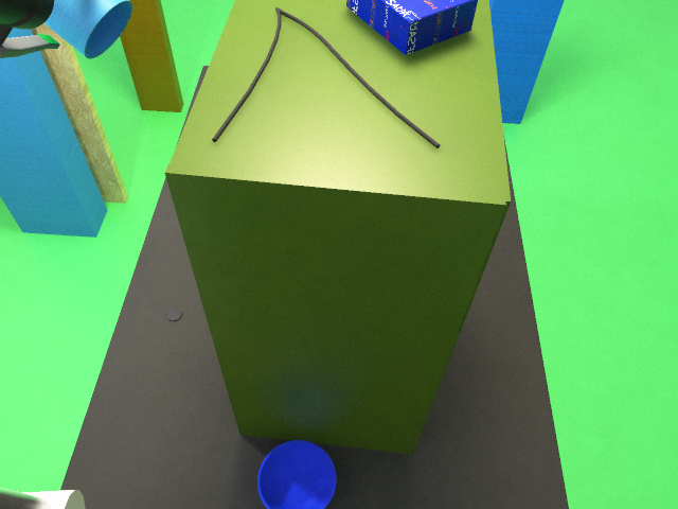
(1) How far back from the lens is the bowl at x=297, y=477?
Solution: 28.7 inches
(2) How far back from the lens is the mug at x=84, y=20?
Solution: 26.6 inches
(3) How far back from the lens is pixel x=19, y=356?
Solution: 70.4 inches
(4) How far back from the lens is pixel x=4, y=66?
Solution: 59.9 inches
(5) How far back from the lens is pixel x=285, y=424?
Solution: 28.3 inches
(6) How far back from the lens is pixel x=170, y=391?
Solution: 31.3 inches
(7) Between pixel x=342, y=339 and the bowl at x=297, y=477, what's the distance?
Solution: 11.1 inches
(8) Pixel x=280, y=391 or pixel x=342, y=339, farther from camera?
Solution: pixel x=280, y=391
